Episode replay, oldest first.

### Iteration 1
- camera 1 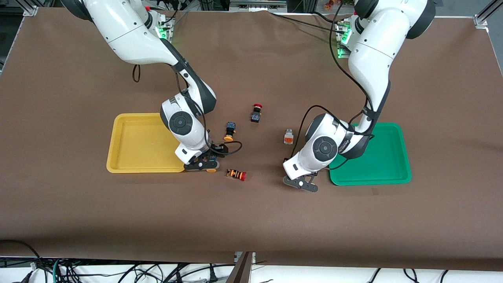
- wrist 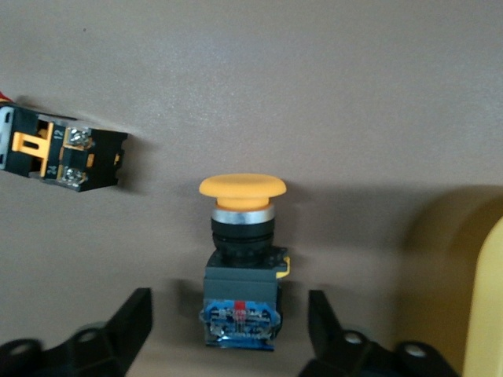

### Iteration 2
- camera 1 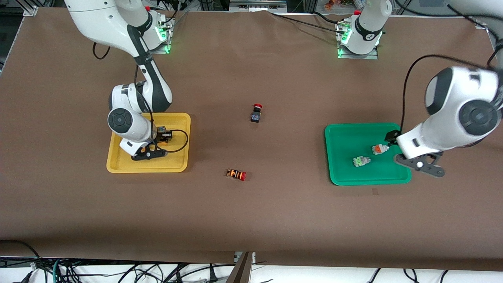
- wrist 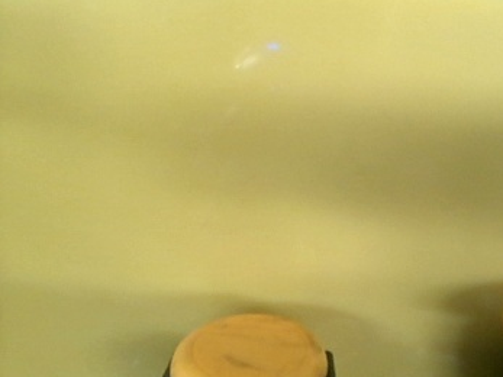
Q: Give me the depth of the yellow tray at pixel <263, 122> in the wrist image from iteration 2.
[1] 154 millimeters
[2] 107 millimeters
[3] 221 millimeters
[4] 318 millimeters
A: 1
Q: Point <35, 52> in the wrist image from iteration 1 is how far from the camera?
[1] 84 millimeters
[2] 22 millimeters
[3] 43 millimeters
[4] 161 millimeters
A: 4
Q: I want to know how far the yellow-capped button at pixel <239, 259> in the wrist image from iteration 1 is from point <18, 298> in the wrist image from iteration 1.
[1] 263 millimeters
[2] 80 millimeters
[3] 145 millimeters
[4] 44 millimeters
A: 3
